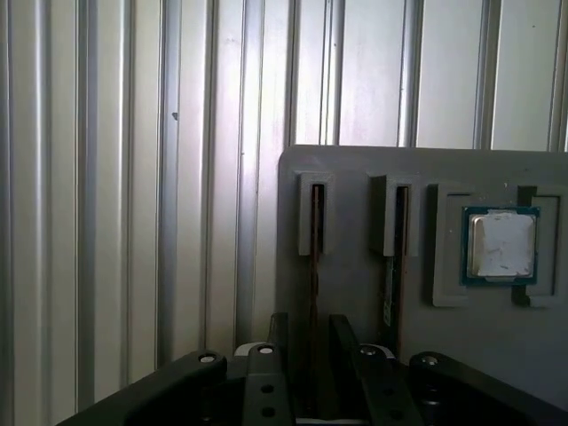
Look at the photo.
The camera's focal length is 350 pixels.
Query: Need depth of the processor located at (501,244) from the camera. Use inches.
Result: about 6.3 in
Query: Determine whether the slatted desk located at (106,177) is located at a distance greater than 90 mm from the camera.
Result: yep
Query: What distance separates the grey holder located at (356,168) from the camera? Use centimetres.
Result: about 16.6 cm
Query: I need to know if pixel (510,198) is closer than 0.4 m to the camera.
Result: yep
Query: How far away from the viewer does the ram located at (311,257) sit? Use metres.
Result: about 0.157 m
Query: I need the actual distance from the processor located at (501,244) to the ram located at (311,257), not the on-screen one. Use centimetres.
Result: about 8.8 cm
